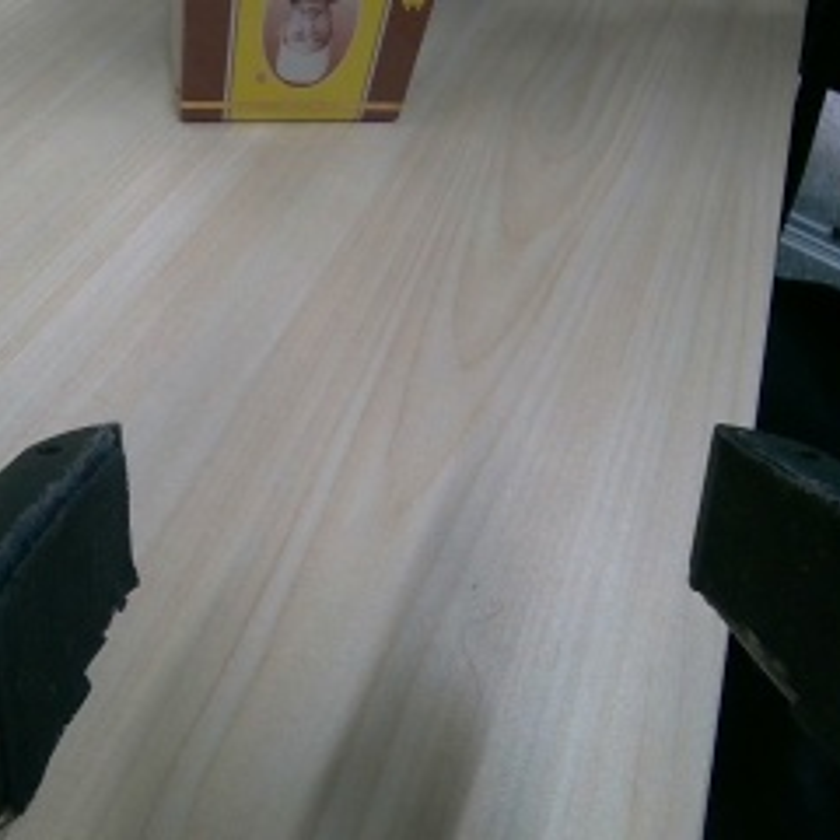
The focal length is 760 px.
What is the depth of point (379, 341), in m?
0.168
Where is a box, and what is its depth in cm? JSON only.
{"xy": [281, 61], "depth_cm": 18.5}
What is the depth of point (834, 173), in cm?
138.9
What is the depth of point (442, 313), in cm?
17.6
